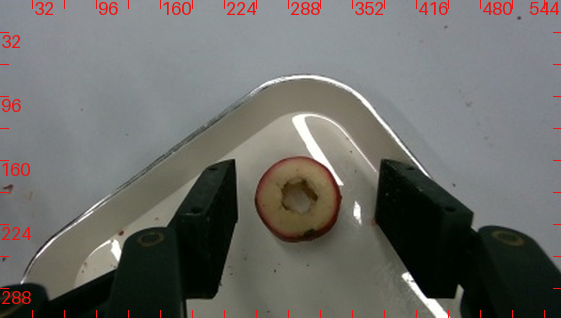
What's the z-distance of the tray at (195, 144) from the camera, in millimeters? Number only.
114
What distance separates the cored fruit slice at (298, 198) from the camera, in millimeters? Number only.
105
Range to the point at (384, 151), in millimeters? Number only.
109
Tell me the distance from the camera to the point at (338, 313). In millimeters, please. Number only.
110
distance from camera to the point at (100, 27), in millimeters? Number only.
147
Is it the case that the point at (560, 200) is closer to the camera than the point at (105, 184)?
yes
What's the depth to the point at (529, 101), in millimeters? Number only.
117
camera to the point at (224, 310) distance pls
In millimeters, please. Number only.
115
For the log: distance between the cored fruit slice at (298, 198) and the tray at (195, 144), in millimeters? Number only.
44
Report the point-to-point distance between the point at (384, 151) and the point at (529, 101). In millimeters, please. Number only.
63
